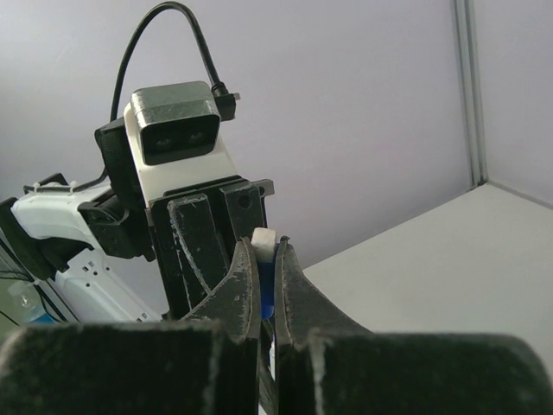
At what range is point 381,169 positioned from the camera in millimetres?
881

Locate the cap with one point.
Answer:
(267,285)

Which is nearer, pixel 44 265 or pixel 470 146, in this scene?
pixel 44 265

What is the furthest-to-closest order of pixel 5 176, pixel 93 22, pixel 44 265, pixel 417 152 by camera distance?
pixel 417 152 → pixel 5 176 → pixel 93 22 → pixel 44 265

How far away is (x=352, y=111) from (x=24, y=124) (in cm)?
63.1

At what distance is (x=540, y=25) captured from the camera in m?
0.646

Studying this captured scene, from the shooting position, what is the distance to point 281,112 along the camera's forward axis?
0.768 m

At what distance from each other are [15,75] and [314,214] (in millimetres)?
637

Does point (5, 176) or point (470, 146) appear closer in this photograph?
point (5, 176)

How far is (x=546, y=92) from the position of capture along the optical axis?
686 millimetres

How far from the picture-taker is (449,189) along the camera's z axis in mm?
958

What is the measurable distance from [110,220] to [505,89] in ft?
2.639

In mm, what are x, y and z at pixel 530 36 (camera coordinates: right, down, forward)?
(461, -310, 673)

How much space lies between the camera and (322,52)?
0.744 meters

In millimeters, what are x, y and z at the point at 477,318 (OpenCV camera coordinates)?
(320, 177, 592)

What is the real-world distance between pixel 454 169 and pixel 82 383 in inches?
40.32

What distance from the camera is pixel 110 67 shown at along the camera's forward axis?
64.7 centimetres

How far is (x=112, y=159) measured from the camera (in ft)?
0.942
